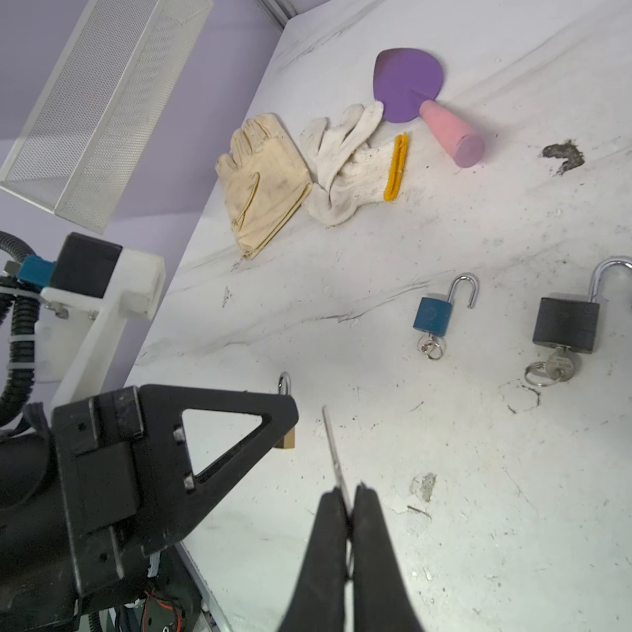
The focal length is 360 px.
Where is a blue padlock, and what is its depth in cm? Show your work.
Position in the image: (434, 308)
Edge pixels: (418, 348), (465, 274)
Size in pixels = √((465 - 418)² + (348 - 274)²) = 88 px
Actual size ≈ 6.4 cm
Depth = focal length · actual size / size in pixels = 360 · 6.4 / 88 = 26.2 cm
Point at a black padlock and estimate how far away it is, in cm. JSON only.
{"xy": [568, 319], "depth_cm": 21.8}
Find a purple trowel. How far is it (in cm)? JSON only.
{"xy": [406, 71], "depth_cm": 38.0}
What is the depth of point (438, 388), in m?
0.26
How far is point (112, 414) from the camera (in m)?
0.15
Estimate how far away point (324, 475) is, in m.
0.30
